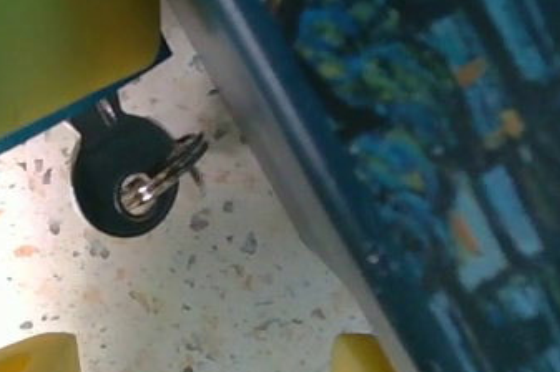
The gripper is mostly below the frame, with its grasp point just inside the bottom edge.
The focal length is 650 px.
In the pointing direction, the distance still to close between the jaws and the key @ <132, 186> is 3 centimeters.
